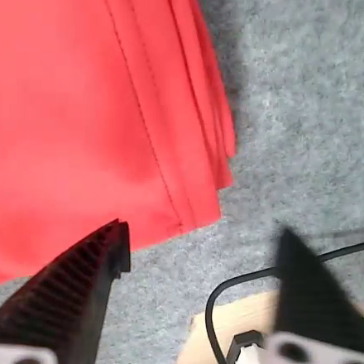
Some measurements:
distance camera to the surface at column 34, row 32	130 millimetres
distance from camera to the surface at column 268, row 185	180 millimetres
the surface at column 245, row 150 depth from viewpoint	168 millimetres
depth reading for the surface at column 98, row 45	134 millimetres
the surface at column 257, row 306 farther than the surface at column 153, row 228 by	44 millimetres
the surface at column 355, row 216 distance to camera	195 millimetres
